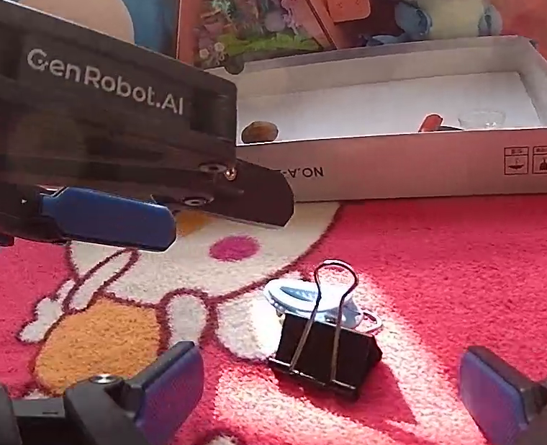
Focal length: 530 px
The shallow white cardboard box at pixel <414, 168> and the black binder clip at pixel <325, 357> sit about 120 millimeters from each other.
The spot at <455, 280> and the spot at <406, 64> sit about 285 millimeters from each other.
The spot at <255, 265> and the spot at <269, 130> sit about 136 millimeters from each other.
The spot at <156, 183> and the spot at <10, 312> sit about 161 millimeters from each other.
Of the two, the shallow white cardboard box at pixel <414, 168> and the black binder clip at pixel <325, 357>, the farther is the shallow white cardboard box.
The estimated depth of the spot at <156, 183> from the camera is 125 millimeters.
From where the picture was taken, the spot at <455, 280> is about 197 millimeters away.
